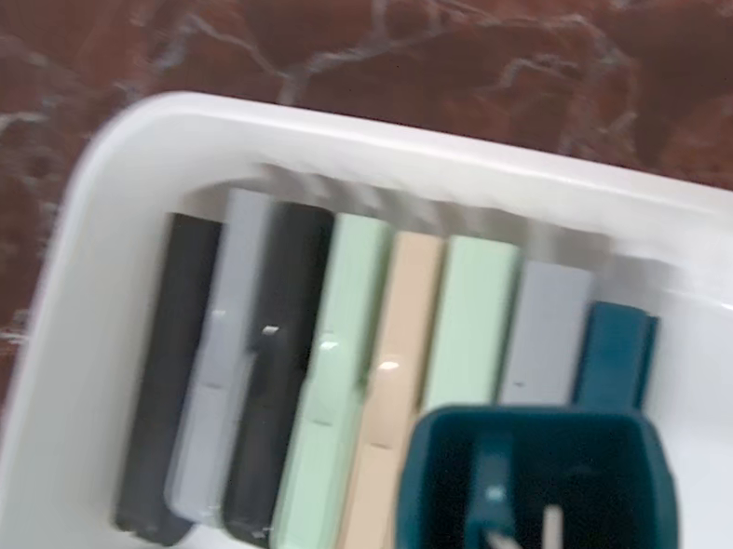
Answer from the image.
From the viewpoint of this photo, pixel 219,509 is 29.4 cm away.
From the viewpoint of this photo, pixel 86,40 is 41.5 cm away.
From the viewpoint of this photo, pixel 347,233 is 27.2 cm away.
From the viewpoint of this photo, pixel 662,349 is 23.7 cm away.
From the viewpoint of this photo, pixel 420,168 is 23.5 cm away.
